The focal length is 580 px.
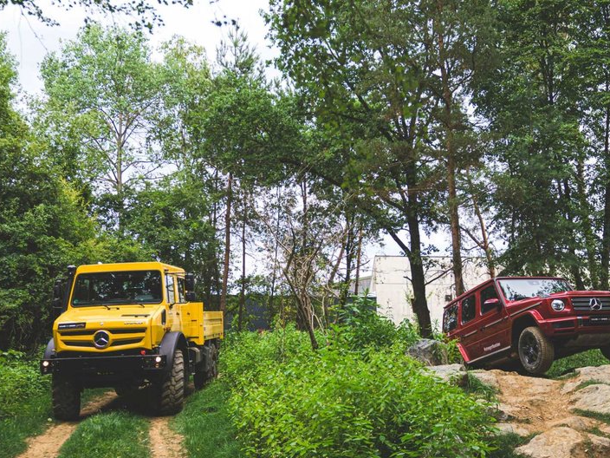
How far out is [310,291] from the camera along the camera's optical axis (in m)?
13.2

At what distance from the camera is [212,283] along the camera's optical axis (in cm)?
3213

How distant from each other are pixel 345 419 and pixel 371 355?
7.71 feet

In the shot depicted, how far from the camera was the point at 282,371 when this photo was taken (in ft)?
30.1

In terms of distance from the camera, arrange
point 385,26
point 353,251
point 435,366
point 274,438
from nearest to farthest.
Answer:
point 274,438, point 435,366, point 385,26, point 353,251

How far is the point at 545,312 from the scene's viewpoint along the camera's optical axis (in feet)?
33.4

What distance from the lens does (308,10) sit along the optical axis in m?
5.19

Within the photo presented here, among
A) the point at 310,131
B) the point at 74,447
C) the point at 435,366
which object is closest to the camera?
the point at 74,447

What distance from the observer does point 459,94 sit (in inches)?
748

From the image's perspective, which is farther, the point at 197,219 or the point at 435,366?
the point at 197,219

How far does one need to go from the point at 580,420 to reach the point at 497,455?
4.99 feet

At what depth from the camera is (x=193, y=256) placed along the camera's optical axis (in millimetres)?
29458

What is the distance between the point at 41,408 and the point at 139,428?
2765mm

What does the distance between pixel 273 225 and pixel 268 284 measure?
480 inches

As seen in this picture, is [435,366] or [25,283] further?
[25,283]

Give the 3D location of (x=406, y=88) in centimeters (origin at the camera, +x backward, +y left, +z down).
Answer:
(-495, -87, -119)

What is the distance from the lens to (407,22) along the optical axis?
58.6 feet

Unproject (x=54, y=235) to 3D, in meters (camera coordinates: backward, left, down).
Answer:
(-19.05, 8.13, 0.21)

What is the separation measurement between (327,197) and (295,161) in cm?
191

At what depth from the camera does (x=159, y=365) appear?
33.1 ft

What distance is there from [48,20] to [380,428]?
6.42 metres

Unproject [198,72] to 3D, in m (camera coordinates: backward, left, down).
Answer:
(-31.91, 5.78, -8.53)

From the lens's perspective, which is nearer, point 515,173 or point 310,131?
point 515,173
